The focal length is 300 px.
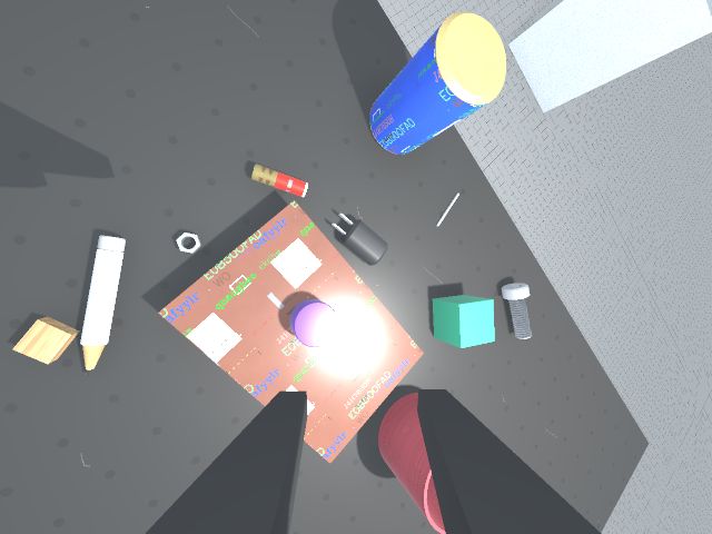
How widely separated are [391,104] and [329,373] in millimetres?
255

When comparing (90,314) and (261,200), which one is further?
(261,200)

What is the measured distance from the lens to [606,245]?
1839 millimetres

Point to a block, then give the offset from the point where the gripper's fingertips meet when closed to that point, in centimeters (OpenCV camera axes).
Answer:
(46, 339), offset (-22.8, 1.5, 13.2)

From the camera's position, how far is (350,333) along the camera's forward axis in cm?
28.5

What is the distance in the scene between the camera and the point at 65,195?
0.750ft

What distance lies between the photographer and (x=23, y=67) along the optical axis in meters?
0.218

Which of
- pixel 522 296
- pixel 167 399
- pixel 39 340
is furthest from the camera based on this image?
pixel 522 296

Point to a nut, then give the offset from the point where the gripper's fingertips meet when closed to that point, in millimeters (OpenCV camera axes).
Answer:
(181, 240), offset (-149, -60, 167)

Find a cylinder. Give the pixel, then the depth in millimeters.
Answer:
(314,323), 250 millimeters

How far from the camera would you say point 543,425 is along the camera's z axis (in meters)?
0.430

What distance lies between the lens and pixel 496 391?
0.396 meters

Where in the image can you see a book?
(264,339)

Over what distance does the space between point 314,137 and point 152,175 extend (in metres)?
0.147

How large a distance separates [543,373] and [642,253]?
2.267 meters

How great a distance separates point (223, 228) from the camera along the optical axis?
0.885ft

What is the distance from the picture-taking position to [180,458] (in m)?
0.261

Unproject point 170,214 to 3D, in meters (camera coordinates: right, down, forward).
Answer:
(-0.158, -0.045, 0.254)

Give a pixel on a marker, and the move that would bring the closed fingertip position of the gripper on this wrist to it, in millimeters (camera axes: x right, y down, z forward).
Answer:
(101, 298), offset (-194, -14, 140)

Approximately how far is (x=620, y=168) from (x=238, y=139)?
7.987 ft

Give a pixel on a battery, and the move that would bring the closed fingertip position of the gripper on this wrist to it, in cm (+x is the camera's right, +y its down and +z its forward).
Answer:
(279, 180), offset (-7.2, -11.7, 18.8)

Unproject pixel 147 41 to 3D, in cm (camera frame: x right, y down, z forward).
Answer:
(-17.2, -18.6, 24.6)
